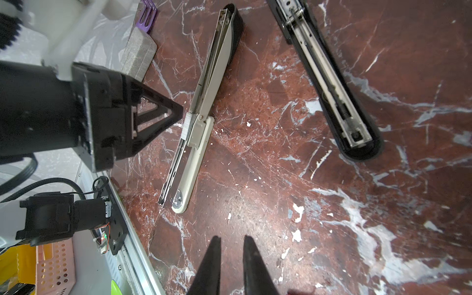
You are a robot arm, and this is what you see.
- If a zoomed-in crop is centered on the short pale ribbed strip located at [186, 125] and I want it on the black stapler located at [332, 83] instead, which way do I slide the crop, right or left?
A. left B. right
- B. right
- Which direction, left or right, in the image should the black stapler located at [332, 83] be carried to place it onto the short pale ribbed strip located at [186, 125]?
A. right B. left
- B. left
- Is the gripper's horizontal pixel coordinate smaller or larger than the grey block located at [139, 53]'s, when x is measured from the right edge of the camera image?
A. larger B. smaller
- B. smaller
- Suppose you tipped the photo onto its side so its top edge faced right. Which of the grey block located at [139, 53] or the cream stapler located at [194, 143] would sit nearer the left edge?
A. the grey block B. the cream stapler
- B. the cream stapler
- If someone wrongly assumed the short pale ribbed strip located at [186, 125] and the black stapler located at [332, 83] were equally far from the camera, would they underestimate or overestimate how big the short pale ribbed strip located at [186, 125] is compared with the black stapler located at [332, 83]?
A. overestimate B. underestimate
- B. underestimate
